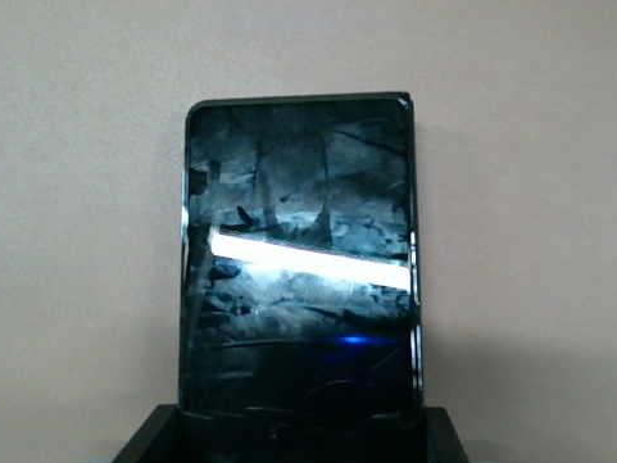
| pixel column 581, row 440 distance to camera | 6 inches |
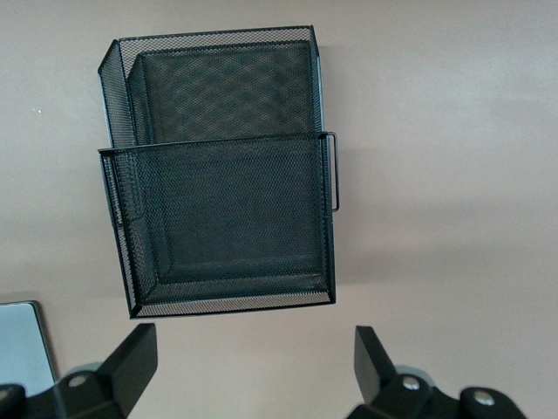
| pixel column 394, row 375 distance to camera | 4 inches |
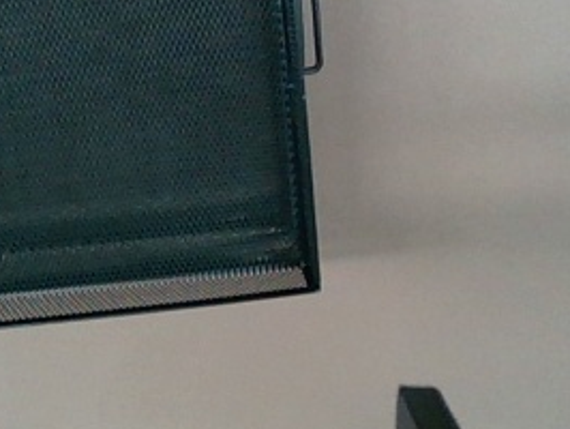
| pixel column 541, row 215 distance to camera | 23 inches |
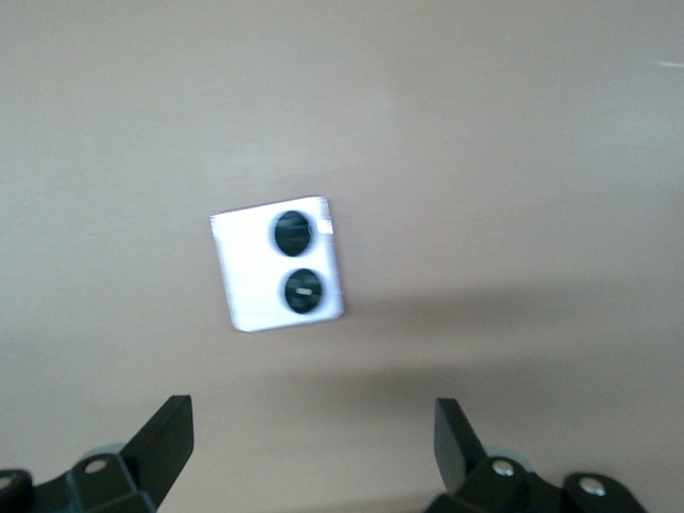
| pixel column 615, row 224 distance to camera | 11 inches |
